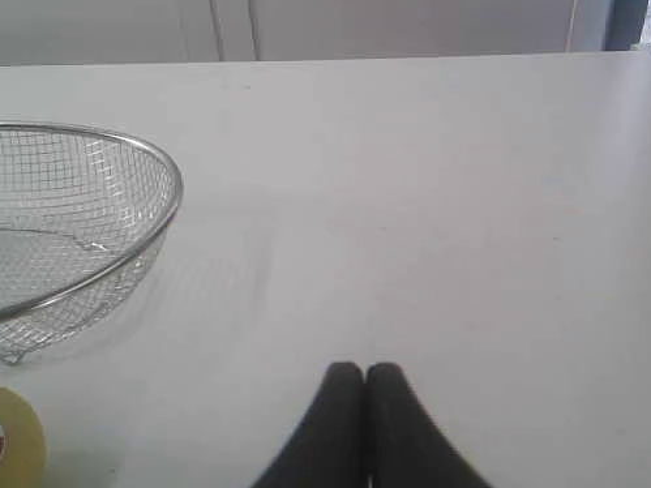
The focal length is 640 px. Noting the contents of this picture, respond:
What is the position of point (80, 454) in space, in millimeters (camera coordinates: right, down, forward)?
(-114, 98, 308)

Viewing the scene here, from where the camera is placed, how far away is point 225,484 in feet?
0.96

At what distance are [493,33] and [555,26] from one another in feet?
0.34

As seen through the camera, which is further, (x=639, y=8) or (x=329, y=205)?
(x=639, y=8)

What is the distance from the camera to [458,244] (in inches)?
16.98

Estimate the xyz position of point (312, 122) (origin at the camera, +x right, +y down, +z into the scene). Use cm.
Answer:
(-1.2, -11.3, 59.8)

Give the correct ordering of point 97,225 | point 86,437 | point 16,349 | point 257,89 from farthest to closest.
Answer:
point 257,89, point 97,225, point 16,349, point 86,437

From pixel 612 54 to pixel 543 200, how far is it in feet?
1.15

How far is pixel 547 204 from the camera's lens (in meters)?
0.47

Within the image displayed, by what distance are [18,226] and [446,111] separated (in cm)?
37.7

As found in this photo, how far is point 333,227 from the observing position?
0.46 metres

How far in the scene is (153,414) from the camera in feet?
1.07

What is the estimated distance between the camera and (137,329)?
1.239 feet

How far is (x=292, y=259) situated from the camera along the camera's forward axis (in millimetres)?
426

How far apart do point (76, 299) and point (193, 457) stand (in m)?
0.10

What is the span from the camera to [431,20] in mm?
1098

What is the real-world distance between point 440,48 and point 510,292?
834 mm

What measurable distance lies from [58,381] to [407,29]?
0.93m

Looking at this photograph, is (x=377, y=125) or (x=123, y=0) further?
(x=123, y=0)

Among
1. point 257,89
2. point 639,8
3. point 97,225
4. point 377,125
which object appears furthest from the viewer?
point 639,8

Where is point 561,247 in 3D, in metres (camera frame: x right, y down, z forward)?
(0.158, 0.002, 0.424)

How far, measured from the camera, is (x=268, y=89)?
26.23 inches

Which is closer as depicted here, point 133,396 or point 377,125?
point 133,396
